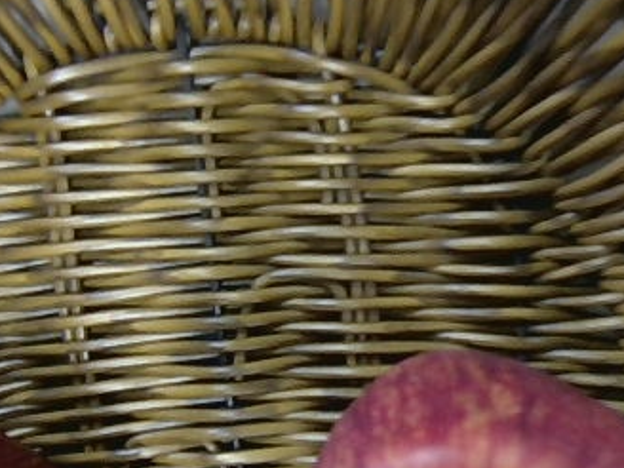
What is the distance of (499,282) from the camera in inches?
7.18

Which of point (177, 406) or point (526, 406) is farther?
point (177, 406)

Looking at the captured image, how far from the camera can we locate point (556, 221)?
0.18 m

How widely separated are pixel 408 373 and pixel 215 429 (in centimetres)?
6.2

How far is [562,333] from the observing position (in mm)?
182

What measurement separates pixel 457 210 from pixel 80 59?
81mm

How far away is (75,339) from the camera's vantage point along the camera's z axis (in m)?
0.19

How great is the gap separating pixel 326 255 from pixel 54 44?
6.7cm

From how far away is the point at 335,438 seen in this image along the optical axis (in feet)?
0.48

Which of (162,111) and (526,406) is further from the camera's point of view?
(162,111)

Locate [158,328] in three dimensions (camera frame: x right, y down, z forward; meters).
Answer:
(-0.032, 0.020, 0.192)

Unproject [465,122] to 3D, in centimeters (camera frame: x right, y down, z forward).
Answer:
(3.1, -2.3, 17.9)

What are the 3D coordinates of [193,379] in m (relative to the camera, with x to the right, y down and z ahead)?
(-0.025, 0.032, 0.193)

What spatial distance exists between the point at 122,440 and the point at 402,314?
67mm

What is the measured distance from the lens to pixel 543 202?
180 mm

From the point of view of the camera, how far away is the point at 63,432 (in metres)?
0.20

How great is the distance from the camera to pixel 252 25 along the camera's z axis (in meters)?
0.18

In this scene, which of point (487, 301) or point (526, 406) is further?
point (487, 301)

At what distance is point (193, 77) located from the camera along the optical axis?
0.604 feet

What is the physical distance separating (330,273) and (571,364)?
2.17 inches

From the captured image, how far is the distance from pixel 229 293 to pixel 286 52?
0.168 ft
